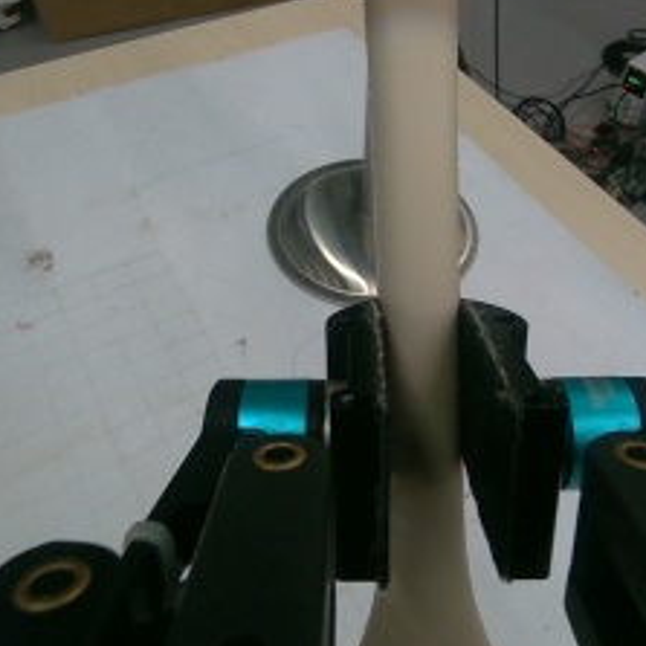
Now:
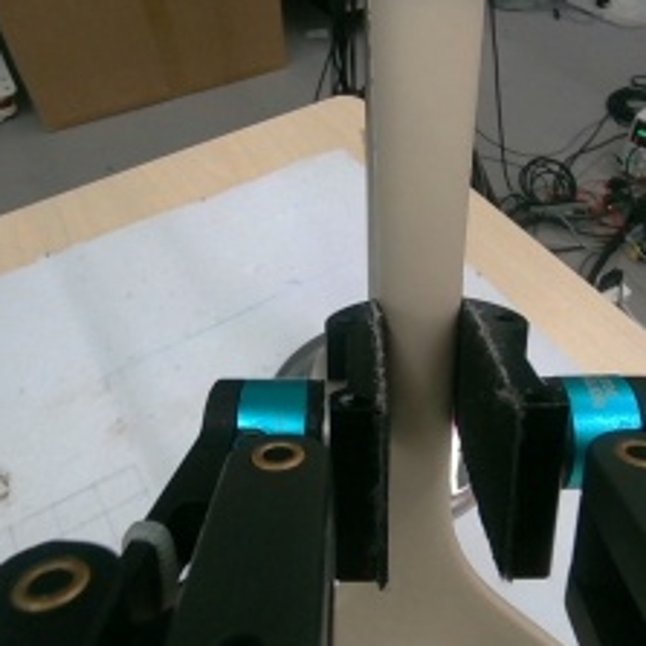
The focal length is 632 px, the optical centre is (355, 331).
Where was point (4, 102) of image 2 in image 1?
[9, 10]
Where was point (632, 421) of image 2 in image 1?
on the gripper
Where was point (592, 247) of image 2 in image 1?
hidden
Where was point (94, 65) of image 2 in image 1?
out of view
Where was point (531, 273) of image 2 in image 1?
[506, 136]
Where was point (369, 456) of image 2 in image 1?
on the gripper
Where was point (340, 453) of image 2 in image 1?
on the gripper
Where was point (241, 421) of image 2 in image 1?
on the gripper
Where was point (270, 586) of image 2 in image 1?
on the gripper
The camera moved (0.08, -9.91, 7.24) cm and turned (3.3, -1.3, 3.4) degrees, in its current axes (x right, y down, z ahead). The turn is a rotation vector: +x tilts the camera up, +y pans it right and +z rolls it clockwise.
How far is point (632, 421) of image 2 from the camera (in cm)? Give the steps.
Same point in image 1: it moves with the camera, so can't triangulate
Depth by eye ≈ 7.8 cm
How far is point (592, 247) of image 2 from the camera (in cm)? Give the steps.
Same point in image 1: hidden, so can't triangulate
Depth by eye ≈ 143.4 cm
